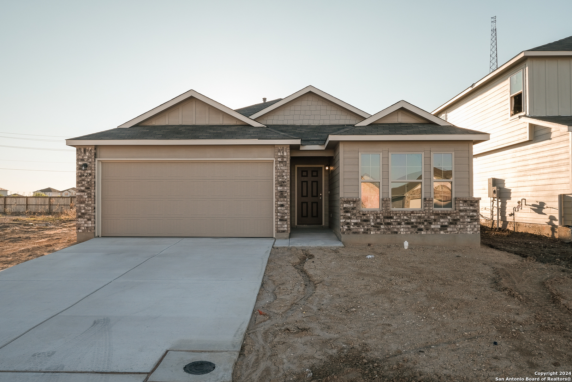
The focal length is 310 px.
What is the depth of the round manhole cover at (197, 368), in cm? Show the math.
Edge pixels: (183, 367), (215, 367)
Actual size ≈ 28.0 cm
Apparent size = 215 − 183 = 32 px
Depth = focal length × actual size / apparent size = 310 × 28.0 / 32 = 271.2 cm
